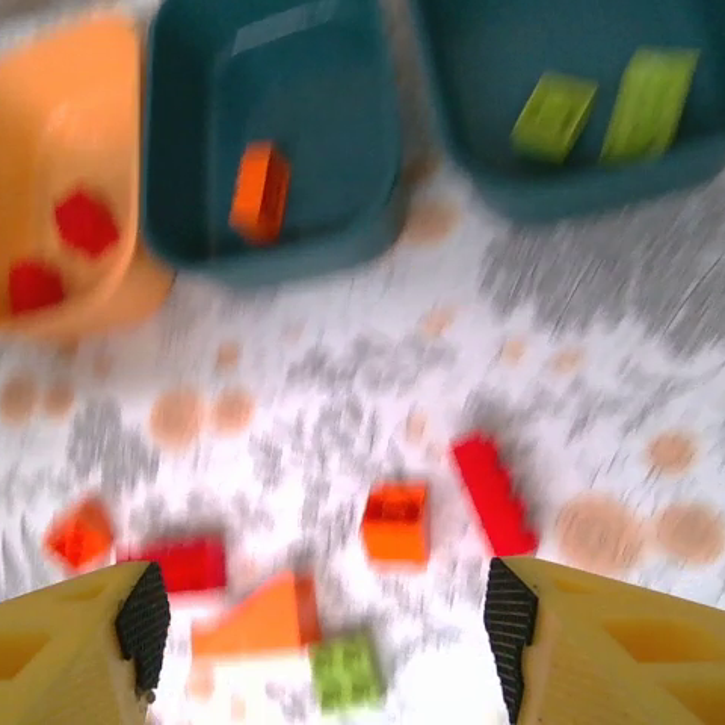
Query: If you use the orange container at (52, 124) as a reference, is the orange lego at (257, 215) on the left or the right in the photo?
Result: right
Query: Taking the orange square brick at (394, 529) as the fixed target, in which direction, right or left, must the orange lego at (257, 215) travel within the frame?
Result: right
Query: which way does the orange container at (52, 124) move in the image to get to the orange square brick at (394, 529), up or down?
Result: down
Query: Suppose the fingers open to 50 millimetres. Is the orange square brick at (394, 529) narrow enough to slip between them? (yes/no)
Result: yes
Query: Does sliding the orange square brick at (394, 529) across to the orange container at (52, 124) bring it closer to the camera or take it farther from the camera?
Result: farther
Query: Up or down in the image: which way must the orange lego at (257, 215) move to reach the orange square brick at (394, 529)?
Result: down
